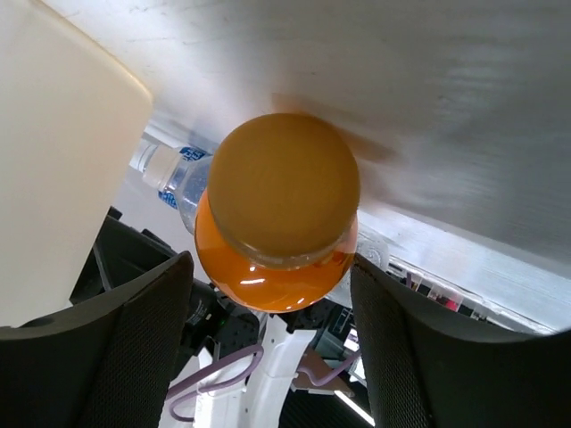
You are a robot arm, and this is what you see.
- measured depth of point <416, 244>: 0.234 m
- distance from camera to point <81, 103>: 0.139 m
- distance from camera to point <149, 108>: 0.188 m
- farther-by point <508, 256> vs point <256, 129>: 0.044 m
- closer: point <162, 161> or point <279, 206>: point <279, 206>
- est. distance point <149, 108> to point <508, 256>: 0.185 m
